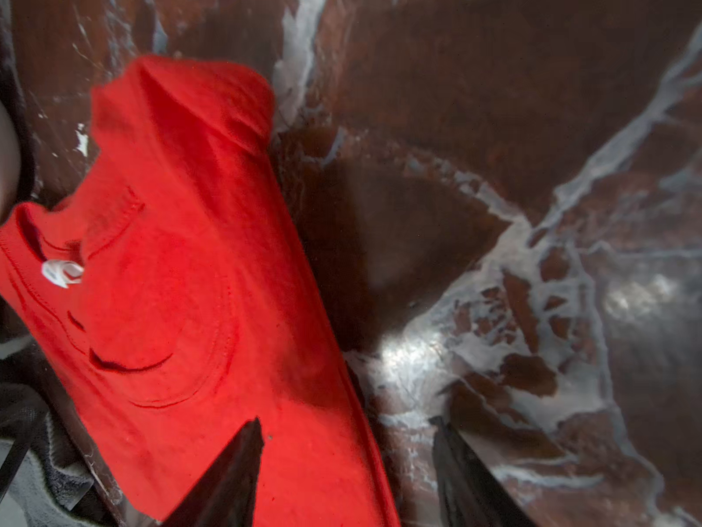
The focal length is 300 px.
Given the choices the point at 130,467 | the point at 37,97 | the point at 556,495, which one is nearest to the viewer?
the point at 556,495

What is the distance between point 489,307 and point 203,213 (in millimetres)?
87

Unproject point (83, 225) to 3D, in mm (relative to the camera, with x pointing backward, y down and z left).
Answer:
(-126, -16, 117)

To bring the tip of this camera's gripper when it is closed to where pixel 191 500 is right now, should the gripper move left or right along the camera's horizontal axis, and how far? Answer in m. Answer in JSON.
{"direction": "left", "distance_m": 0.031}

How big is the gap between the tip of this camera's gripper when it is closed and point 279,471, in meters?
0.048

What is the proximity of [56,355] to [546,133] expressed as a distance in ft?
0.922

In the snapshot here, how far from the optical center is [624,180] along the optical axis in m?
0.065

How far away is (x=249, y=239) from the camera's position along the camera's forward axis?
88 mm

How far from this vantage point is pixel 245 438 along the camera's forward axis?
82mm

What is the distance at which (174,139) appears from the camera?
0.084 m

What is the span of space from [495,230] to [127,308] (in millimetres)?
152

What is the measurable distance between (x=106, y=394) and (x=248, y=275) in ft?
0.545

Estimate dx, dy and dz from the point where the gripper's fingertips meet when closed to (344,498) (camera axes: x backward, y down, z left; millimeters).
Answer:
(-19, 33, -1)

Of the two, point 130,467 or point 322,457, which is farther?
point 130,467

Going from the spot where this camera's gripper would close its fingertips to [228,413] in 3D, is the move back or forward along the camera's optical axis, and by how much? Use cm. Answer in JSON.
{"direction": "forward", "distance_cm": 3.2}

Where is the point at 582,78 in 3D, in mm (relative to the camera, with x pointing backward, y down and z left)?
(-63, -36, -48)

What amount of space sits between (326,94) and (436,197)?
4.2 cm

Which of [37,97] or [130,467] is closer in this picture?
[37,97]

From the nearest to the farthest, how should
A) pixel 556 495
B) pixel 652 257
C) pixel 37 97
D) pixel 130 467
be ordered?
pixel 652 257, pixel 556 495, pixel 37 97, pixel 130 467

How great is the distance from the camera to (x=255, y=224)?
8.7cm

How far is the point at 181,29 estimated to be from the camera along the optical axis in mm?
101

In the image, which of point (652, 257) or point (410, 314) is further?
point (410, 314)

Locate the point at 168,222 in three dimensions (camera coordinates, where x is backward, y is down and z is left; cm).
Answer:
(-9.9, -1.3, 6.2)

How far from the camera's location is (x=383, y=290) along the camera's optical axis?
0.097 m

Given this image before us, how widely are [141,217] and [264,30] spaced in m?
0.074

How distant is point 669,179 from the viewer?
0.062 metres

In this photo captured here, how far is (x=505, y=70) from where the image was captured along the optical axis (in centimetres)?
6.8
